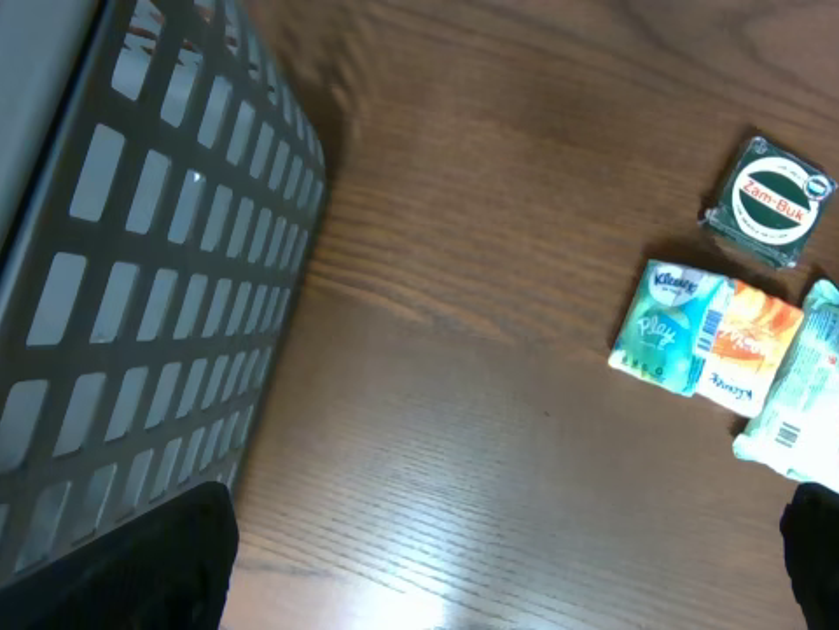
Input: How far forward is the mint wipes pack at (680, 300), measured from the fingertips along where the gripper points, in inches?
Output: 9.5in
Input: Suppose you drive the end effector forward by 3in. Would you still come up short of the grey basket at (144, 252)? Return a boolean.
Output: true
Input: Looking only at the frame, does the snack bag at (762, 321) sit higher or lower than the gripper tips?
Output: higher
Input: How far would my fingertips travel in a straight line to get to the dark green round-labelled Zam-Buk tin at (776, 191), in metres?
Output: 0.335m
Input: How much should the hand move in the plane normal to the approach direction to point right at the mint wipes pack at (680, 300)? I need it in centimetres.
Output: right 10.6cm and down 7.0cm
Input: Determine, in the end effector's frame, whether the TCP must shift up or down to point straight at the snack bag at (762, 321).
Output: down
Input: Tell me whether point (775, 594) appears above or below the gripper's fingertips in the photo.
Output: below
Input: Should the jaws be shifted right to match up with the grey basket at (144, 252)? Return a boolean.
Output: false
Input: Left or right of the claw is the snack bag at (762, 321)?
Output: right
